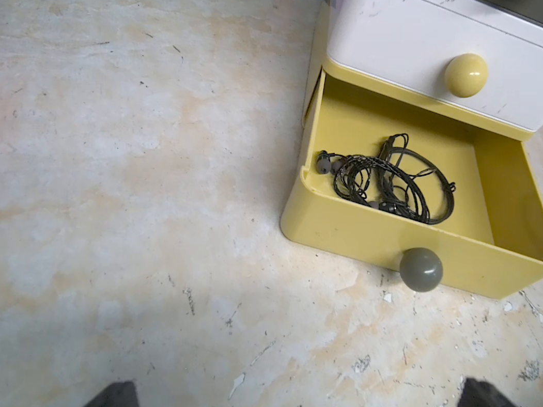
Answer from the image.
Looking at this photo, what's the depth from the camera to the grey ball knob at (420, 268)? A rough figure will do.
The depth is 23 cm.
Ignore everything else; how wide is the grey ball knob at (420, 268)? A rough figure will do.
Best guess: 3 cm.
